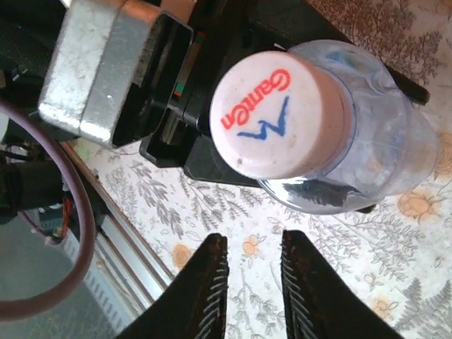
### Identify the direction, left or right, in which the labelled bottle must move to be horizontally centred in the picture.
Left

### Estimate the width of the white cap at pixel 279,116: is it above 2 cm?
Yep

